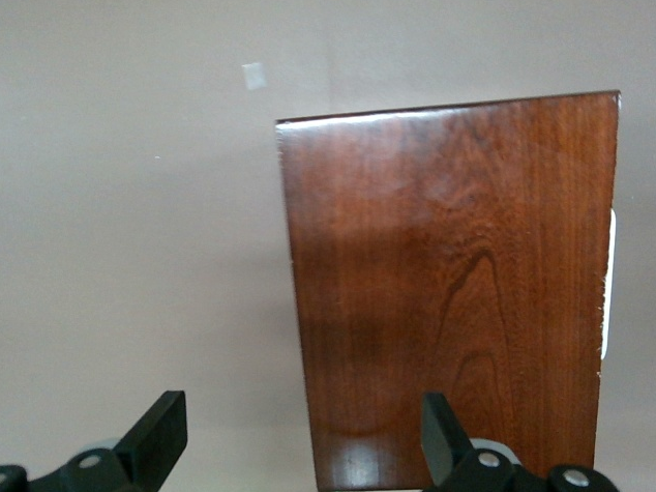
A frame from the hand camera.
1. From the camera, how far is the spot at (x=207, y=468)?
~62.8 centimeters
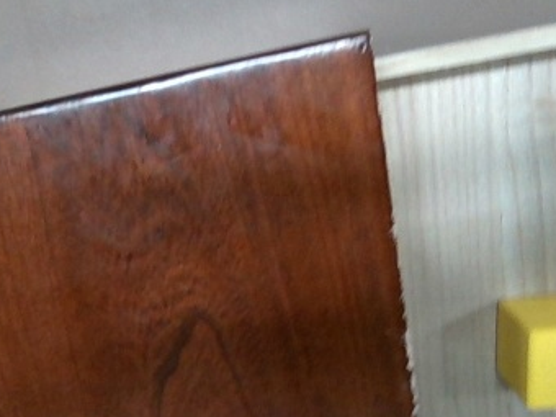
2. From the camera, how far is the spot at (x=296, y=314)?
~31.0 centimeters
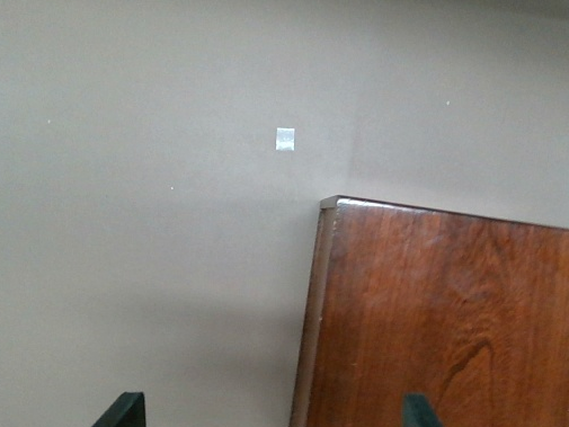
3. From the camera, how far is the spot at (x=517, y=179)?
~59.7 centimeters
